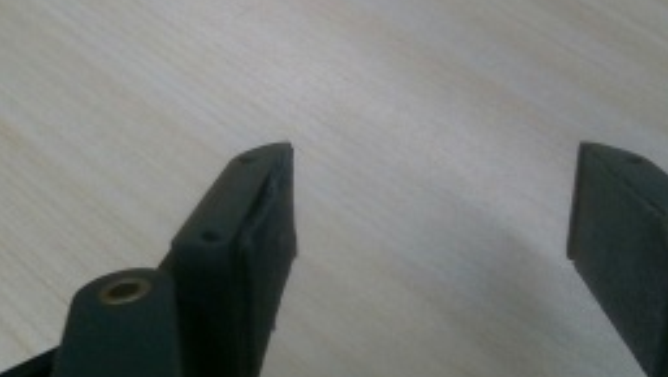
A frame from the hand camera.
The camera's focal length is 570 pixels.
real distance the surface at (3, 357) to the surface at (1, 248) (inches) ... 1.1
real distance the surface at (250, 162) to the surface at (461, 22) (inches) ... 3.3
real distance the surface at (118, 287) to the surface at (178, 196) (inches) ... 3.2
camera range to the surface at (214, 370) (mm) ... 74
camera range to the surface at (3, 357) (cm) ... 14.5
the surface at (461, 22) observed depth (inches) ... 5.9
